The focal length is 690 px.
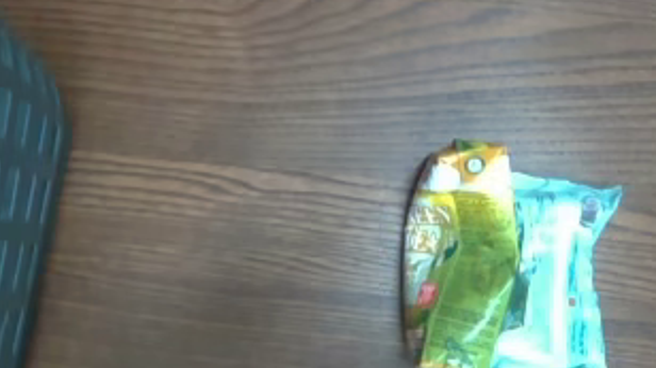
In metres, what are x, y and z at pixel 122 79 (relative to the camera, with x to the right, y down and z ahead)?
(-0.128, -0.065, 0.456)

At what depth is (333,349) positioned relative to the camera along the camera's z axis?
0.425m

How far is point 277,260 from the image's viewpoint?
43.5cm

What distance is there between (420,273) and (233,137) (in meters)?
0.147

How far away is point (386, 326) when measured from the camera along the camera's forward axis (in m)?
0.425

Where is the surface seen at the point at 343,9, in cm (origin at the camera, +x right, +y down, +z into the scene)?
(1.1, -11.0, 45.5)

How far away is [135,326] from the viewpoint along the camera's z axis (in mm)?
434

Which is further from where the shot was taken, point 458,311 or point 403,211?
point 403,211

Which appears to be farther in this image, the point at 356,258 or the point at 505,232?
the point at 356,258

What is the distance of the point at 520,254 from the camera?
1.290 ft

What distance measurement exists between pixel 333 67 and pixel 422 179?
100 mm

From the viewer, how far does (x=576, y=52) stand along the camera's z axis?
0.443m

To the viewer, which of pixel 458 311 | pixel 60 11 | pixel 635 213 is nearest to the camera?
pixel 458 311

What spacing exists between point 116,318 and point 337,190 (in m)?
0.159

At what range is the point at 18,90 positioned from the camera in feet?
1.141

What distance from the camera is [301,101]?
448 mm

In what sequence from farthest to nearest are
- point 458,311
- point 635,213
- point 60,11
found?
point 60,11
point 635,213
point 458,311

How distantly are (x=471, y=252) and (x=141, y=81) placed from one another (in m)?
0.234

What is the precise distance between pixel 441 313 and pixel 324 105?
155mm

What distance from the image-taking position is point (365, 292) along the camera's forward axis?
0.429 m

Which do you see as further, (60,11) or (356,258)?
(60,11)

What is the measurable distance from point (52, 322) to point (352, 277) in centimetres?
18.9

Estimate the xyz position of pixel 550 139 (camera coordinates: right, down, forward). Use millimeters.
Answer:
(142, -28, 436)
